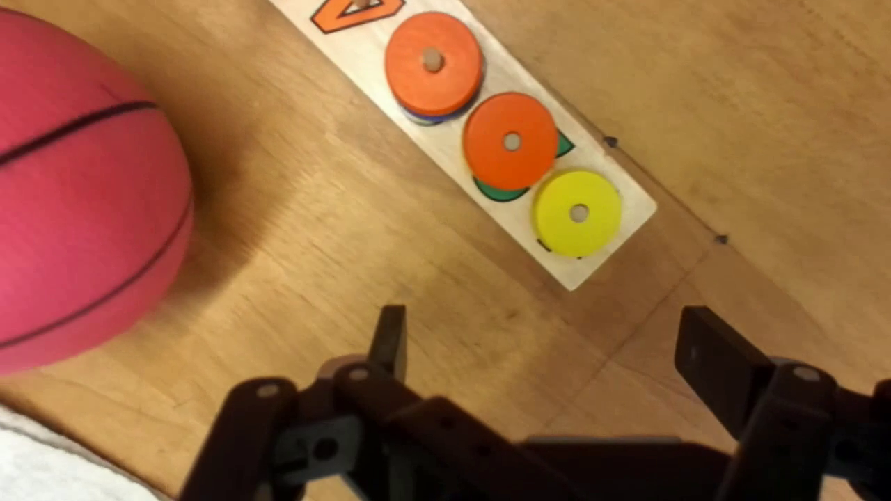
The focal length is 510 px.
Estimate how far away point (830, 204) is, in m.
0.23
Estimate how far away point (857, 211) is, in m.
0.23
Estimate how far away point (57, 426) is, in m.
0.25
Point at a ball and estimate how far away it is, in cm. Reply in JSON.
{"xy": [90, 201], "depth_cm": 15.1}
